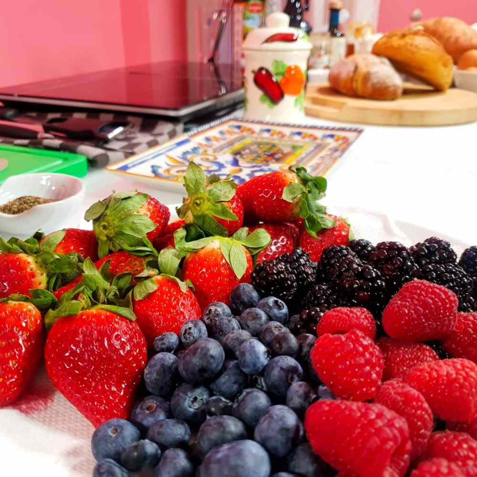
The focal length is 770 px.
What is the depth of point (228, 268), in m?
0.343
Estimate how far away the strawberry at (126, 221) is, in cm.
35.4
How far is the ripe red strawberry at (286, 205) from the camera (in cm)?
38.2
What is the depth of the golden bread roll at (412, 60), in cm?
92.7
